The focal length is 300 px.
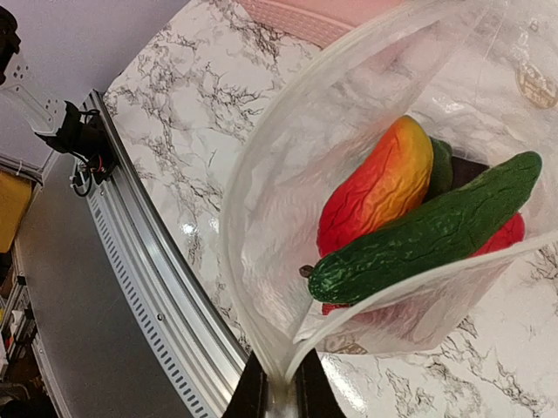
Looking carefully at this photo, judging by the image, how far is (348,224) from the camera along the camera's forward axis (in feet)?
0.563

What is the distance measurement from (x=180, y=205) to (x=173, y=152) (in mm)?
93

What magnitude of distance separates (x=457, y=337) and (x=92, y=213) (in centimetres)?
61.7

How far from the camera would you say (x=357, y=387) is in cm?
27.4

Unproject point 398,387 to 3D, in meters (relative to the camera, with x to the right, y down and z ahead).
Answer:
(0.133, 0.189, 0.258)

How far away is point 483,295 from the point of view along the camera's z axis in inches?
9.64

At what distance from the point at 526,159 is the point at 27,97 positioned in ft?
1.843

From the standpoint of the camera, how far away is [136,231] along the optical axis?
45.4cm

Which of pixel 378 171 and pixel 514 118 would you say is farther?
pixel 514 118

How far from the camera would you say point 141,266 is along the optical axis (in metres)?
0.433

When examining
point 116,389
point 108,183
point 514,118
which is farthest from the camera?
point 108,183

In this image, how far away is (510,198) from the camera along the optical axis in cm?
13.4

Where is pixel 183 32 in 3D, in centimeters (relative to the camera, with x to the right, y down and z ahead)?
(-18.6, -36.7, 54.4)

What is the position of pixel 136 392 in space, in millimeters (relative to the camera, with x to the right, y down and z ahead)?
(-218, 299, 388)

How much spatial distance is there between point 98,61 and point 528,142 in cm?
87.2

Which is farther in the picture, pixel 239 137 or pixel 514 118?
pixel 239 137

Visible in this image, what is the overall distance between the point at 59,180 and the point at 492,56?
896 millimetres

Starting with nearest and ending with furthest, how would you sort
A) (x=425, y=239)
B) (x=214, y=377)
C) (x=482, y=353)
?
(x=425, y=239) < (x=482, y=353) < (x=214, y=377)

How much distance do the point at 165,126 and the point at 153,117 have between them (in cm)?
4.7

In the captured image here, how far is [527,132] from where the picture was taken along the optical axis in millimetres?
257

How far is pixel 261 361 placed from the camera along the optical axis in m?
0.075

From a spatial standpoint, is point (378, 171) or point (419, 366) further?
point (419, 366)

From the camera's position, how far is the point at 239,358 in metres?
0.336
